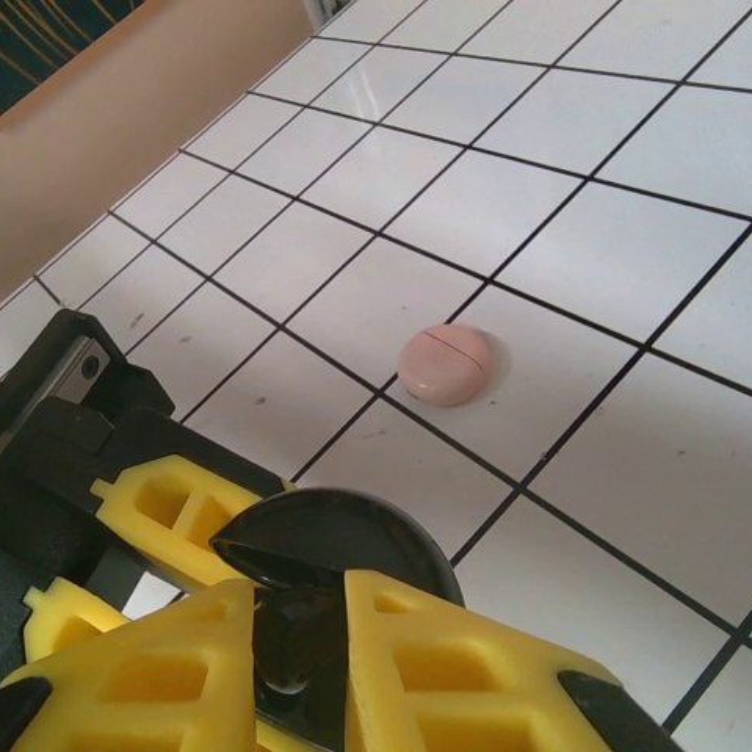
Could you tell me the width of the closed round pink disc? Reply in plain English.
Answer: That'd be about 6 cm.
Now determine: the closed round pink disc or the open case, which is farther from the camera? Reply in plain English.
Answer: Probably the closed round pink disc.
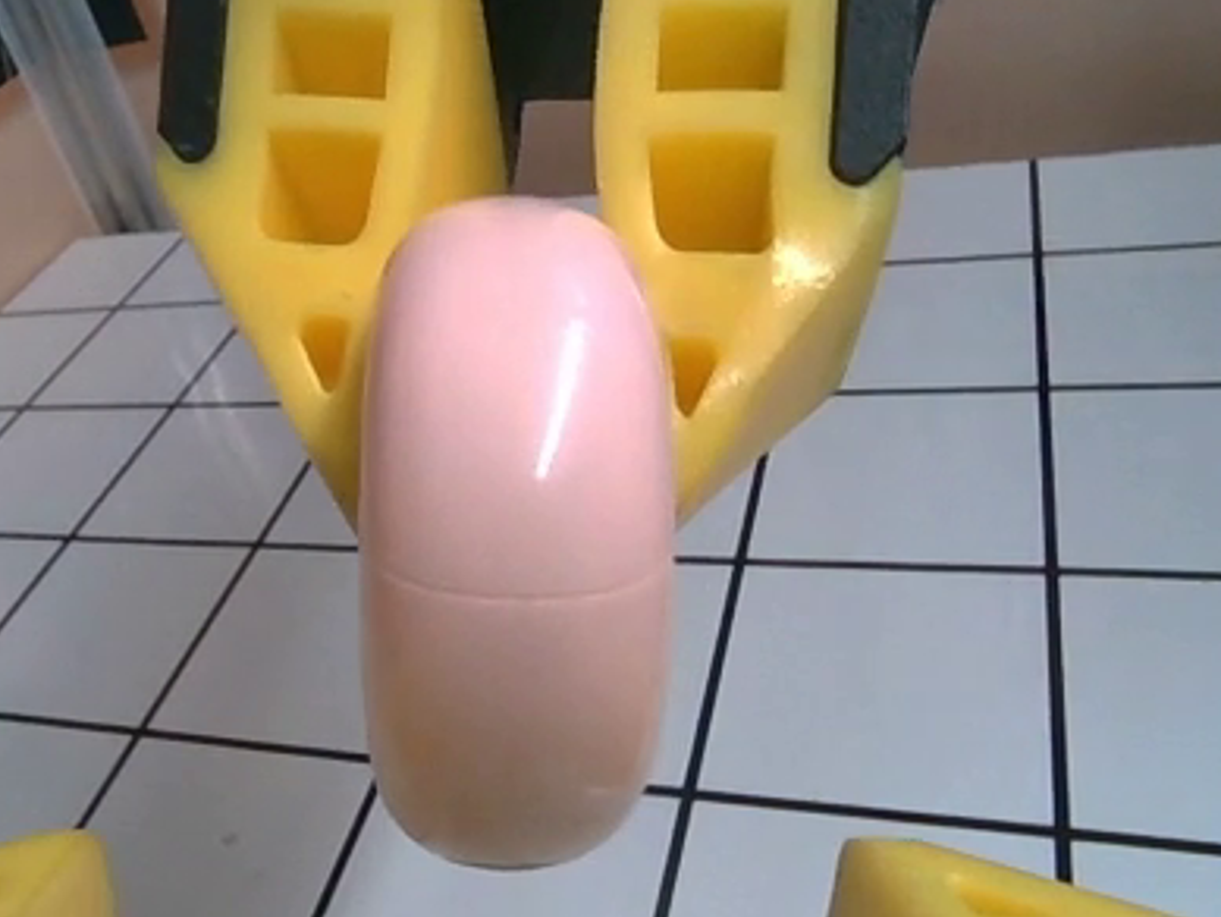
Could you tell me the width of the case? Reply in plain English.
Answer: That'd be about 2 cm.
